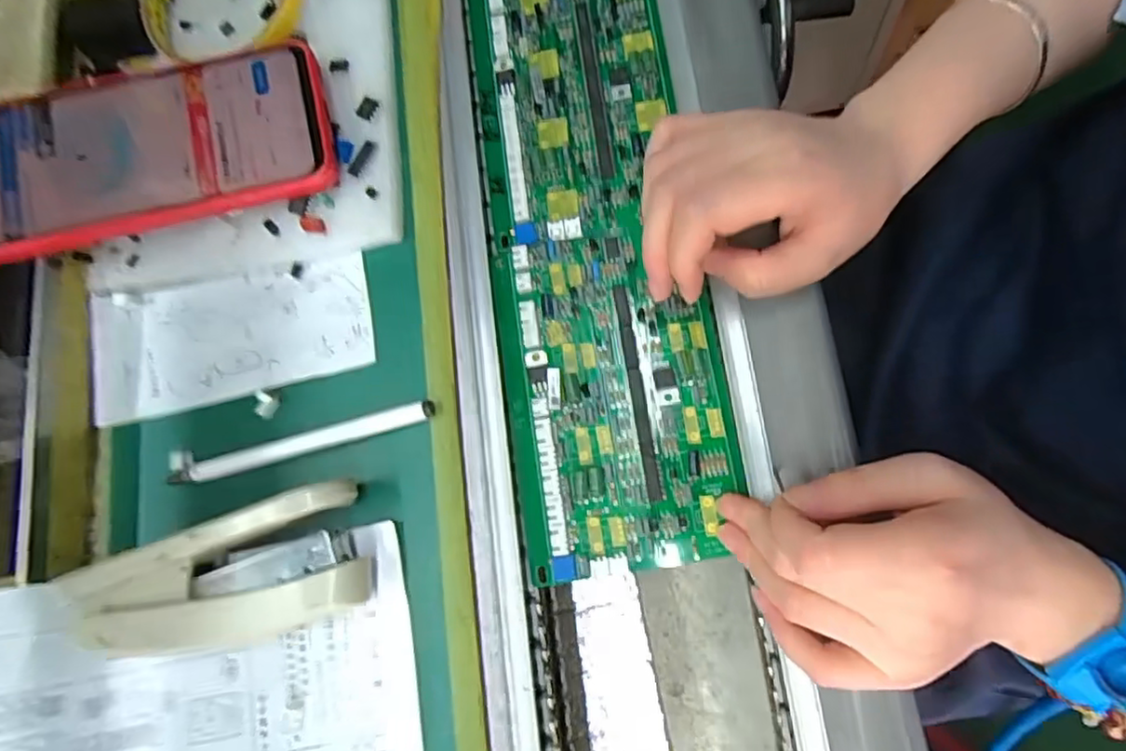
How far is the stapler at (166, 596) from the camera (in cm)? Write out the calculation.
Edges: (61, 594), (358, 486)
Actual size ≈ 12.8 cm
Size in the image = √((358 - 61)² + (594 - 486)²) = 316 px
Focal length ≈ 640 px
Depth = focal length · actual size / size in the image = 640 · 12.8 / 316 = 25.9 cm
